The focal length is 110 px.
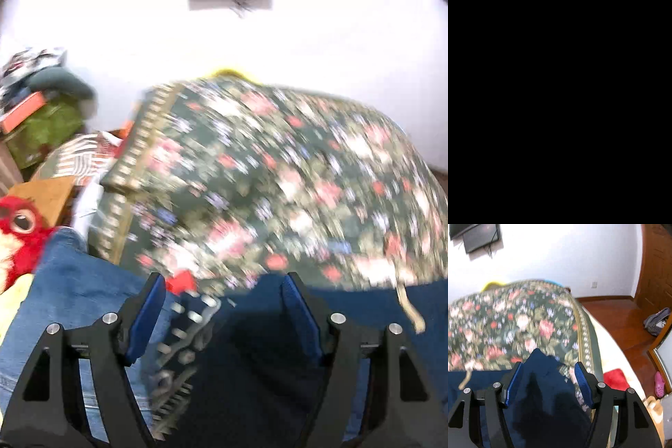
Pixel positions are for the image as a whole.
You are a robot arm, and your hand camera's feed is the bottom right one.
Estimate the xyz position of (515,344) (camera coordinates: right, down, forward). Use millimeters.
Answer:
(-124, 25, 277)

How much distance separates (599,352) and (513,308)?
0.307 m

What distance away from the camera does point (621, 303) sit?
1.478 meters

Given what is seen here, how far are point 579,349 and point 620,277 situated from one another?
1.650 m

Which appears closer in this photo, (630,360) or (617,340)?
(630,360)

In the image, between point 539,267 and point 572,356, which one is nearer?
point 572,356

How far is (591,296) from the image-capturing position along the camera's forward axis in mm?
1436

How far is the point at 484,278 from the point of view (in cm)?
85.2

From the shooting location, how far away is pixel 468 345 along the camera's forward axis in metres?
0.301

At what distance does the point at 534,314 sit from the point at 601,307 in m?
1.285

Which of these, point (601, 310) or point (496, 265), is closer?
point (496, 265)

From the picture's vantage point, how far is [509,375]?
0.274ft

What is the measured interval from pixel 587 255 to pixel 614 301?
84.2 cm

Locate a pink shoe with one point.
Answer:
(658,385)

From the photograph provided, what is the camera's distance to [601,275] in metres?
1.225

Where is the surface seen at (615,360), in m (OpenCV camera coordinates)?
(0.168, 0.072, 0.281)

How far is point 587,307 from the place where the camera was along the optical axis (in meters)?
1.354

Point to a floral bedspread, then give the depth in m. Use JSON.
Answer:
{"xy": [503, 320], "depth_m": 0.303}

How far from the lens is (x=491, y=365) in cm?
21.4
